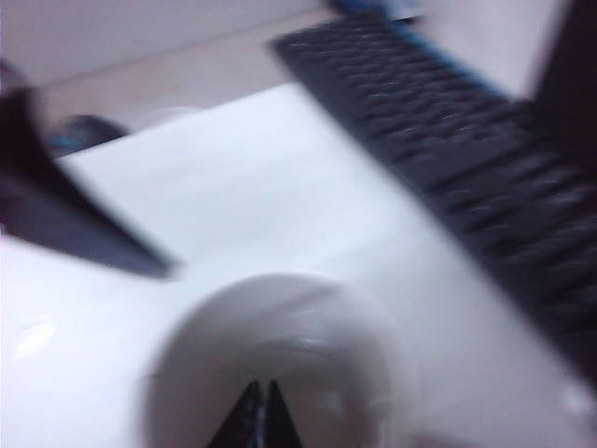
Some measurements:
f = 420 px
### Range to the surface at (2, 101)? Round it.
about 14 cm

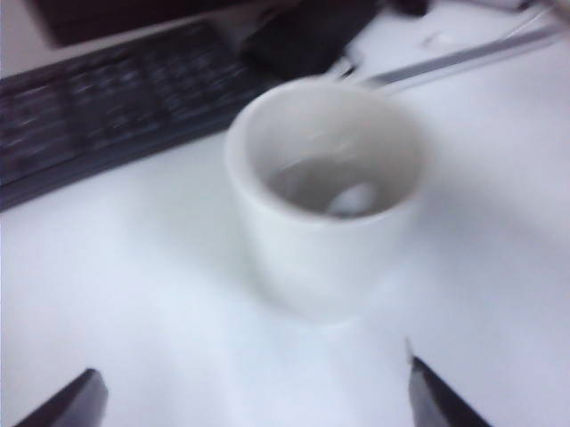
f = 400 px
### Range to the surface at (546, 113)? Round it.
about 35 cm

